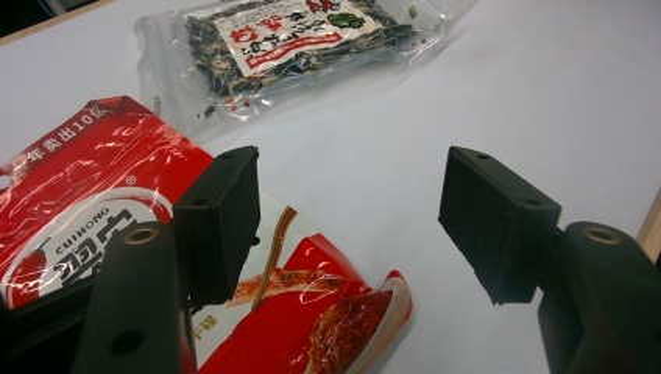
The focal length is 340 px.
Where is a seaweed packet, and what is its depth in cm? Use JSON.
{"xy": [229, 52], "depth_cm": 26.8}
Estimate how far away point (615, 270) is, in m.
0.061
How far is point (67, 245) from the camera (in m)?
0.167
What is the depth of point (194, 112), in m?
0.232
